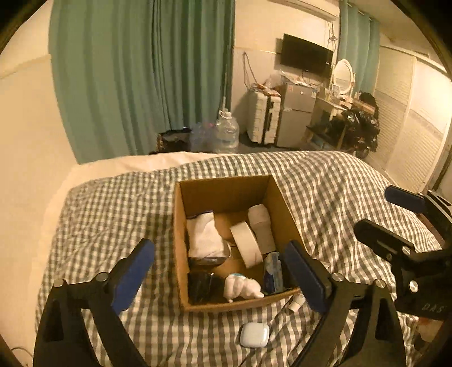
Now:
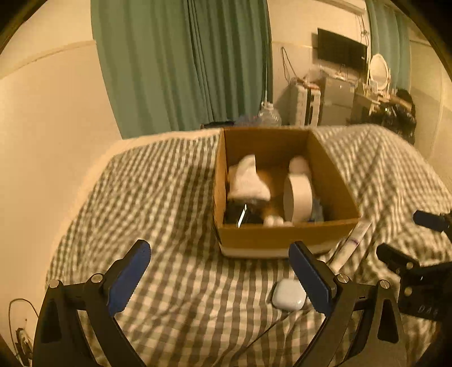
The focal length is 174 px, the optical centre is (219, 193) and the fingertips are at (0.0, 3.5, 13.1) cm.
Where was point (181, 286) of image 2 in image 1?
[163, 345]
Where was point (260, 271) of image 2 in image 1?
[226, 318]
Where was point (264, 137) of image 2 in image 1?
[223, 185]
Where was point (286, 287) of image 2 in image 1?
[251, 329]
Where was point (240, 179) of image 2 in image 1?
[199, 237]
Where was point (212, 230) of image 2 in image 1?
[178, 291]
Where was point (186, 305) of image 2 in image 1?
[171, 358]
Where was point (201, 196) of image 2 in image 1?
[163, 249]
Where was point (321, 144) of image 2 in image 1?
[281, 188]
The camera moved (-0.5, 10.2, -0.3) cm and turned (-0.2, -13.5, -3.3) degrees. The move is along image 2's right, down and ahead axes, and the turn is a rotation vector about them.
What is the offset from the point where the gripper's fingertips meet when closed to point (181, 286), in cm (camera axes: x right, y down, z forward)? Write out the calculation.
In image 1: (163, 345)
Lens distortion: too large to triangulate
Depth ≈ 19.4 cm
Right of the camera ≈ -4.8 cm
Down from the camera ≈ 11.7 cm
Offset = (right, down, depth) - fingertips = (-4.8, 11.7, 19.4) - (0.0, 3.5, 13.1) = (-4.8, 8.2, 6.3) cm
Would closing now pinch that exact spot? no
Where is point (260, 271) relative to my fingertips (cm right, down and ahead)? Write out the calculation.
In image 1: (226, 318)
Lens distortion: too large to triangulate
Depth ≈ 24.2 cm
Right of the camera ≈ 6.3 cm
Down from the camera ≈ 11.9 cm
Offset = (right, down, depth) - fingertips = (6.3, 11.9, 24.2) - (0.0, 3.5, 13.1) = (6.3, 8.4, 11.1) cm
Would closing now pinch that exact spot? no
